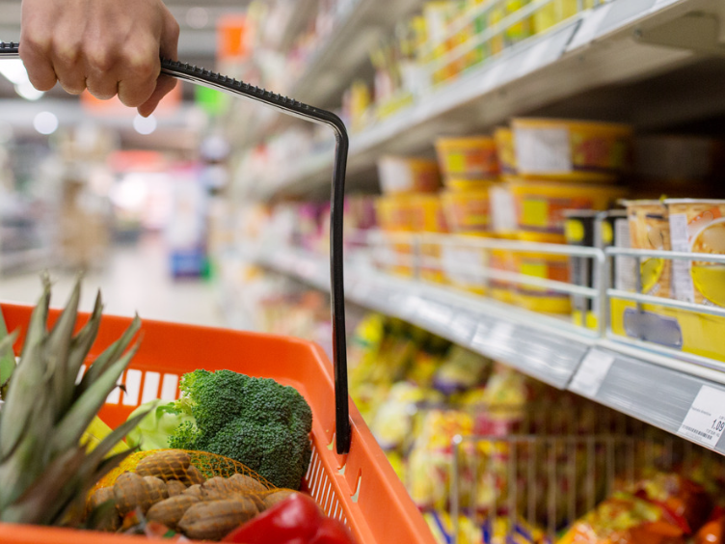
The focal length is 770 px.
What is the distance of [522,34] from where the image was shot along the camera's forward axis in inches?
55.4

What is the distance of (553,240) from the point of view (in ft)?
4.60

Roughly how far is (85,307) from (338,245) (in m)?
5.14

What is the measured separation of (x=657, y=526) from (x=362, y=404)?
4.42ft

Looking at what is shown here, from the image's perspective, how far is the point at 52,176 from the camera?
13099 mm

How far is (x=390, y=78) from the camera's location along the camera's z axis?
2361mm

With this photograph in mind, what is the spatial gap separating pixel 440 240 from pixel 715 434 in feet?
3.32

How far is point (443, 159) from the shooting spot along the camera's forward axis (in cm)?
182

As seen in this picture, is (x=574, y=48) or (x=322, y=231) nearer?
(x=574, y=48)

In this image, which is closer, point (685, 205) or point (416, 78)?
point (685, 205)

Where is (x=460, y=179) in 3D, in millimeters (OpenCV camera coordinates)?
(228, -214, 1779)

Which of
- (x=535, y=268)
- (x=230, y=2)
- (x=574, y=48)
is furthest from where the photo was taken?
(x=230, y=2)

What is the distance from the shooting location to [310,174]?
136 inches

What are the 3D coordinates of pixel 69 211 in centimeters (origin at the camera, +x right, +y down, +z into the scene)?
(-452, -94, 1229)

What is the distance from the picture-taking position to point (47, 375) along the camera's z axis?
0.62 meters

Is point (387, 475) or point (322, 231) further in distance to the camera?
point (322, 231)

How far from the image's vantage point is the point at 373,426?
2.20 m

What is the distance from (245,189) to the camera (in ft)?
22.4

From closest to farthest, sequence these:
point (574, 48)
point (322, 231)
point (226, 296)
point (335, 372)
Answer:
point (335, 372), point (574, 48), point (322, 231), point (226, 296)

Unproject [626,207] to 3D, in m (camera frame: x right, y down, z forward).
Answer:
(0.41, -0.10, 1.17)

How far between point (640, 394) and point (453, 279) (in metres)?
0.90

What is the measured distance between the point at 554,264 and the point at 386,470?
78 centimetres

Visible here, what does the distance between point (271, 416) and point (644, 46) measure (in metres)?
0.76
